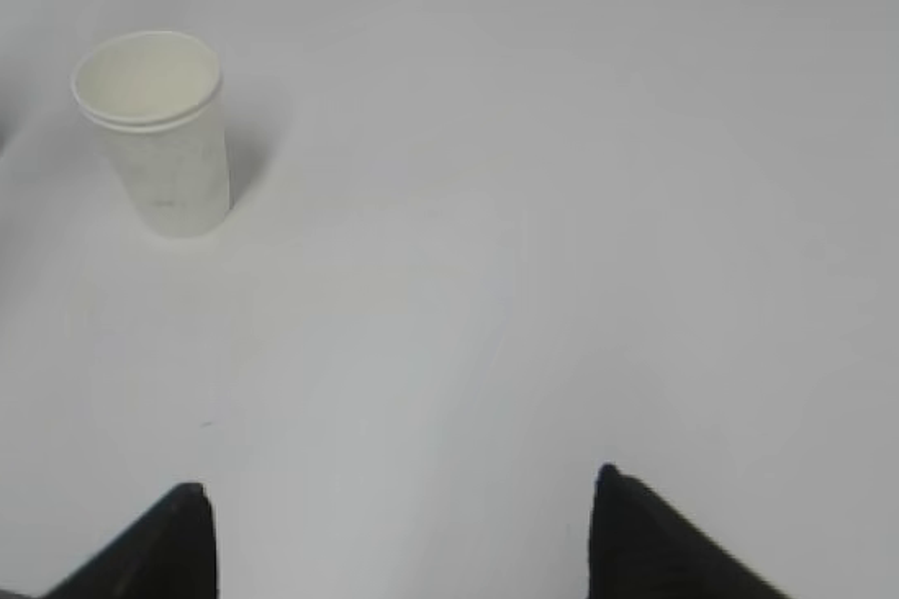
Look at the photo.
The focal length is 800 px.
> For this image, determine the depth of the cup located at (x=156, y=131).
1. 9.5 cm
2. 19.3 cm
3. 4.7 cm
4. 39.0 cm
4.
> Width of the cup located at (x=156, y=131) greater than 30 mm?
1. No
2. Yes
2.
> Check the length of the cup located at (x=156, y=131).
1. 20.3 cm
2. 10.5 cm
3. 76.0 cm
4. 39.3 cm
2.
